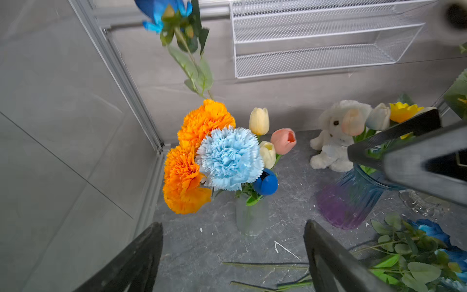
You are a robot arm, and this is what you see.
Side to side, the width of the blue bloom seen at x=229, y=160 is about 2.5in.
The dark blue tulip seen at x=265, y=185 is at a depth of 8.4in.
Out of the plush dog and the blue bloom seen at x=229, y=160, the one further from the camera is the plush dog.
